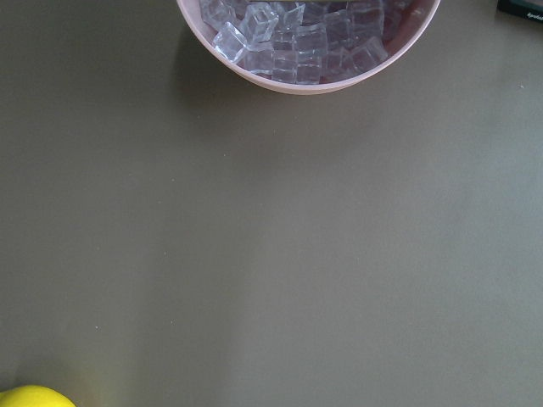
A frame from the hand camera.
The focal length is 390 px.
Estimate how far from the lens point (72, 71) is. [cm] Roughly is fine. 38cm.
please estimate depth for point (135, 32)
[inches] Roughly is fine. 15in.
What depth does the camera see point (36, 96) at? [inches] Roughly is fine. 15in.
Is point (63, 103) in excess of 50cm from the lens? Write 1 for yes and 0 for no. 0
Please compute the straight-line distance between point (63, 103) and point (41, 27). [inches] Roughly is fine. 3in.
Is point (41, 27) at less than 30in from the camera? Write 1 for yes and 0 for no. 1
